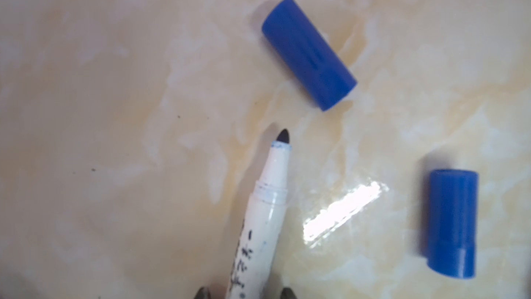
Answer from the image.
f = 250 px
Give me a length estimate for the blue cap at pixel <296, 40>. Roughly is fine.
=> 3 cm
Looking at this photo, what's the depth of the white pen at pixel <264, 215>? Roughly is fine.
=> 8 cm
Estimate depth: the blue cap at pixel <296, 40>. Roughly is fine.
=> 8 cm
